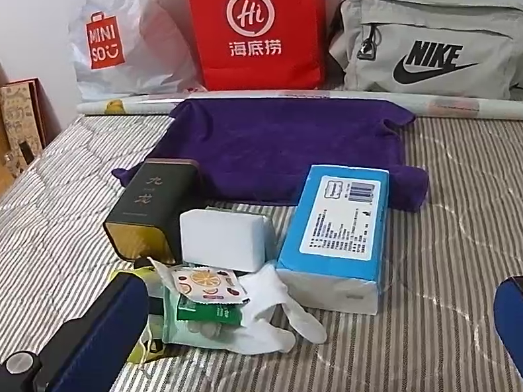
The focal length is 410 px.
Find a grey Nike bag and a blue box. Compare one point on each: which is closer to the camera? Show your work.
Grey Nike bag: pixel (399, 43), depth ~ 64.7 cm
Blue box: pixel (330, 264), depth ~ 34.3 cm
Depths: 34.3 < 64.7
Answer: blue box
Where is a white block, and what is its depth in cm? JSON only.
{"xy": [215, 236], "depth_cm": 37.5}
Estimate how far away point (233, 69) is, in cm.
72.9
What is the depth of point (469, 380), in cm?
30.1
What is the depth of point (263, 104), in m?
0.653
